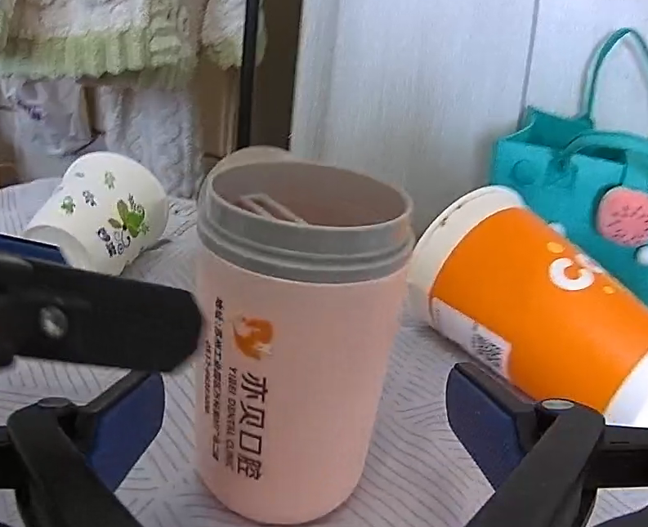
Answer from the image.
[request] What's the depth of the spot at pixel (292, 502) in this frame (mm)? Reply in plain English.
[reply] The spot at pixel (292, 502) has a depth from the camera of 186 millimetres.
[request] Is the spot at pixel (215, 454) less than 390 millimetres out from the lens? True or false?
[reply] true
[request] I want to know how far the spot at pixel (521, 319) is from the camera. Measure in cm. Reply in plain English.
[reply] The spot at pixel (521, 319) appears at a camera distance of 26.2 centimetres.
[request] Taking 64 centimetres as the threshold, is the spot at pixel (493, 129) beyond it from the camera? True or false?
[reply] true
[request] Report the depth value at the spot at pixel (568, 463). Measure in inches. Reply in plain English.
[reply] Along the camera's viewing axis, the spot at pixel (568, 463) is 3.0 inches out.
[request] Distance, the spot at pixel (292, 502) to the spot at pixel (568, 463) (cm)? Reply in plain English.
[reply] The spot at pixel (568, 463) lies at a distance from the spot at pixel (292, 502) of about 12.8 centimetres.
